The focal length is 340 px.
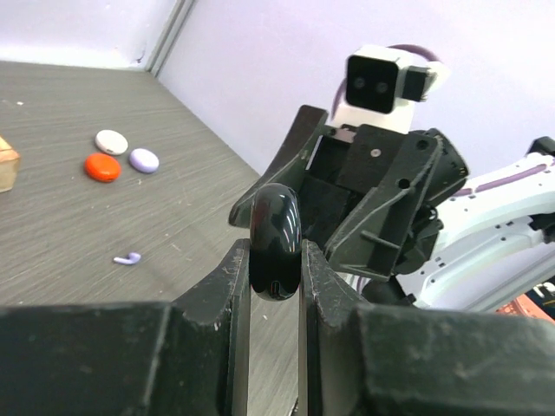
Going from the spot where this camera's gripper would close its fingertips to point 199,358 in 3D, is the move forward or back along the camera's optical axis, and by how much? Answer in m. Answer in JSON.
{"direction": "back", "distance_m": 0.097}

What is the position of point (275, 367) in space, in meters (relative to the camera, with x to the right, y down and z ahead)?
(-0.003, 0.216, 0.460)

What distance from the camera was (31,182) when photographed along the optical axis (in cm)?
43.1

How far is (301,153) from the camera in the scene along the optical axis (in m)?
0.236

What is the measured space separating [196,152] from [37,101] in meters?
0.290

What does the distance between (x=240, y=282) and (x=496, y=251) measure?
1.552 ft

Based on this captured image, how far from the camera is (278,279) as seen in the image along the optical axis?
0.413 feet

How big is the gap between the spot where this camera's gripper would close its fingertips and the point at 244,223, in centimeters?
5.4

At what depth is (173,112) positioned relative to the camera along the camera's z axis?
0.798m

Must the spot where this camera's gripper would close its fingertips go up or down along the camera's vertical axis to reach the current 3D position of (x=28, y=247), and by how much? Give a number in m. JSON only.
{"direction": "down", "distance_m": 0.025}

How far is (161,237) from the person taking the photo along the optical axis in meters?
0.501

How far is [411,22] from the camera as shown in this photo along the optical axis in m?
0.672

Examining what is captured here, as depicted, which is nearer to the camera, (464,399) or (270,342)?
(464,399)

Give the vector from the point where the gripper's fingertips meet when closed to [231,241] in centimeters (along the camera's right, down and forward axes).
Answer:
(-7.9, 3.9, 44.4)

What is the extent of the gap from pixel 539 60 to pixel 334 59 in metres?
0.382

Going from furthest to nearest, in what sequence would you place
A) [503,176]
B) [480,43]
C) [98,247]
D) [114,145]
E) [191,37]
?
[191,37], [480,43], [114,145], [98,247], [503,176]

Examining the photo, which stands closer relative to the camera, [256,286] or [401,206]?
[256,286]

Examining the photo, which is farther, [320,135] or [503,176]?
[503,176]

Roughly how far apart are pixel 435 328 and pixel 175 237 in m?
0.517

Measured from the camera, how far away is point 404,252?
1.105ft

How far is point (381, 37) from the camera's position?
0.699m

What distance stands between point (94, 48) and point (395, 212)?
770mm

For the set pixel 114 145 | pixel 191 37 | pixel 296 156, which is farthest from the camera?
pixel 191 37

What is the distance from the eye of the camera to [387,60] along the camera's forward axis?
237mm

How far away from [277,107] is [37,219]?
0.570m

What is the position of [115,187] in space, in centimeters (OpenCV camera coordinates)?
(-24.6, -3.3, 51.5)

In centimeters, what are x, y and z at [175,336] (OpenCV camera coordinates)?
(-1.3, 1.7, 4.4)
